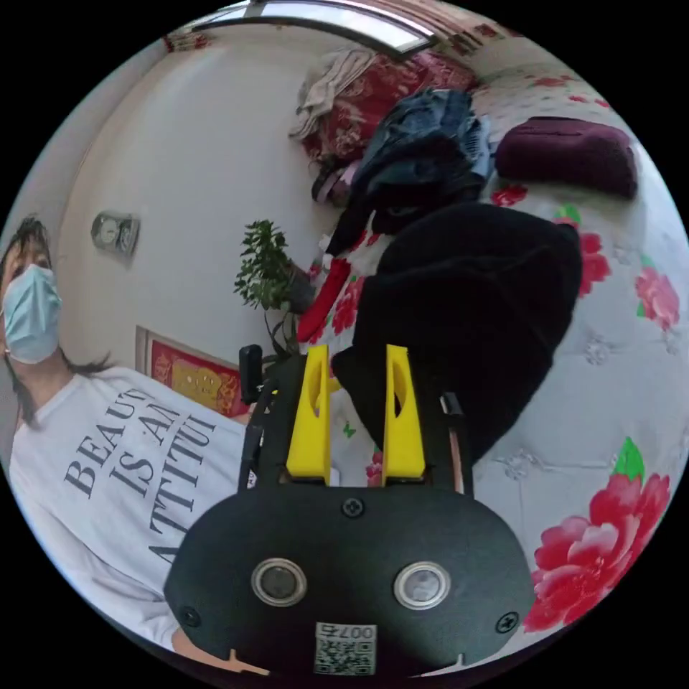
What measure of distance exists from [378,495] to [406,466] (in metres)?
0.017

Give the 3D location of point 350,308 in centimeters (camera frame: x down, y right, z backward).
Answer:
(-12.6, 1.6, -59.5)

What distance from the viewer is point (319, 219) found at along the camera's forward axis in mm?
1083

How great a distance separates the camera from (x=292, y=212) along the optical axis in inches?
40.53

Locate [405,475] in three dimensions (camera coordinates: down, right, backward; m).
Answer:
(0.041, 0.020, -0.057)

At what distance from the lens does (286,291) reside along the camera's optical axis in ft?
2.659

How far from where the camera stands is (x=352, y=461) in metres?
0.319

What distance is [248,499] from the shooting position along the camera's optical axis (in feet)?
0.145

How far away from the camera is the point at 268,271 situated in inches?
32.60

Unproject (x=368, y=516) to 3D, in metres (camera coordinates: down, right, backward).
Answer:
(0.043, 0.006, -0.041)

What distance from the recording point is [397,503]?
0.044 m

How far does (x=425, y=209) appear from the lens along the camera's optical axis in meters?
0.356

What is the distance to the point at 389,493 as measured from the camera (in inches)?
1.83
